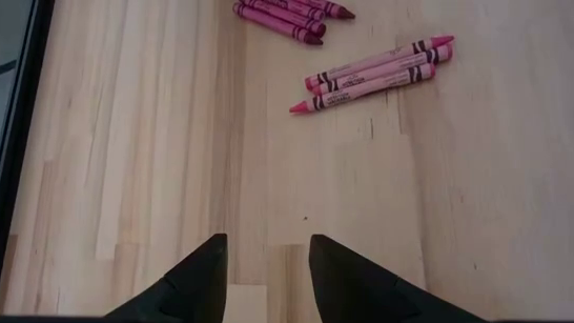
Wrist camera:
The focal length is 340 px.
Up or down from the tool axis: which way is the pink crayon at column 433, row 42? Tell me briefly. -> Move the gripper up.
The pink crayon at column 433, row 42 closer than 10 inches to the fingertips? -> Yes
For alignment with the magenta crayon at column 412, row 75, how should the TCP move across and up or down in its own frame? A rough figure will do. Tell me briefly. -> Go 4 inches to the right and 2 inches up.
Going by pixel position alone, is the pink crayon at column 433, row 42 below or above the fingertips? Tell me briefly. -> The pink crayon at column 433, row 42 appears above the fingertips in the frame.
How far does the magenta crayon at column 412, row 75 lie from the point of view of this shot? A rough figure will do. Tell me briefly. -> About 8 inches.
